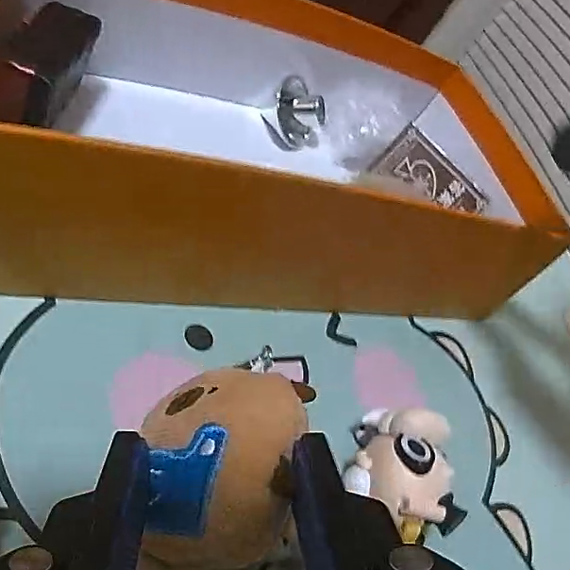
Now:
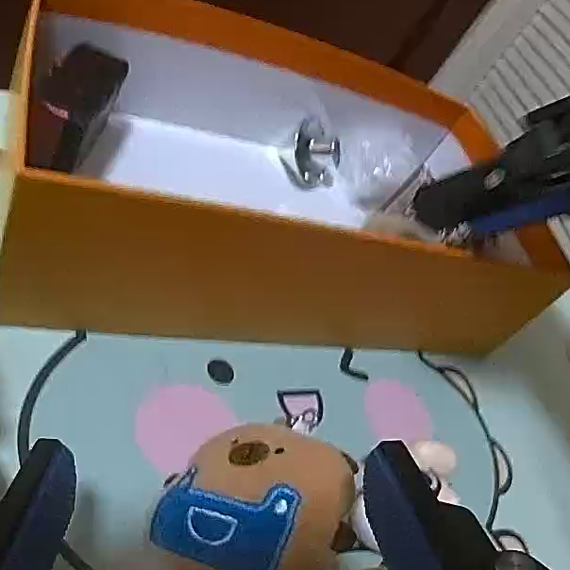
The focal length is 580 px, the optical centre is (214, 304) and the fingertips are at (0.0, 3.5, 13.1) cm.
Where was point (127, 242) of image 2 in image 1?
[93, 199]
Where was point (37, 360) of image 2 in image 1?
[3, 329]
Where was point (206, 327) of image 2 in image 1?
[183, 292]
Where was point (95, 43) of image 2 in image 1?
[66, 2]
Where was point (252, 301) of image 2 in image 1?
[230, 262]
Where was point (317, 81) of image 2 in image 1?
[301, 40]
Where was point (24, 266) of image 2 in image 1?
out of view
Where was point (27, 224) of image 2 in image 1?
out of view
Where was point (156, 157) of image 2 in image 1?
[132, 117]
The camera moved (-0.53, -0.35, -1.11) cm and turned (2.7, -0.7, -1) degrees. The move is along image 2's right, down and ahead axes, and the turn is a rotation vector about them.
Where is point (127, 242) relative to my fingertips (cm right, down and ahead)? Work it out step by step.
Match in image 1: (93, 199)
Lens distortion: too large to triangulate
Estimated depth ≈ 15.7 cm
Right of the camera = (x - centre x) · depth / focal length = (127 - 214) · 15.7 / 580 = -2.4 cm
Down from the camera = (y - centre y) · depth / focal length = (242 - 304) · 15.7 / 580 = -1.7 cm
Offset = (right, down, depth) - fingertips = (-2.4, -1.7, 15.7) - (0.0, 3.5, 13.1) = (-2.4, -5.2, 2.6) cm
Between the fingers? no
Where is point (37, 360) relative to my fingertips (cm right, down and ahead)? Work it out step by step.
Match in image 1: (3, 329)
Lens distortion: too large to triangulate
Estimated depth ≈ 17.8 cm
Right of the camera ≈ -5.6 cm
Down from the camera ≈ 1.8 cm
Offset = (right, down, depth) - fingertips = (-5.6, 1.8, 17.8) - (0.0, 3.5, 13.1) = (-5.6, -1.7, 4.7) cm
Between the fingers? no
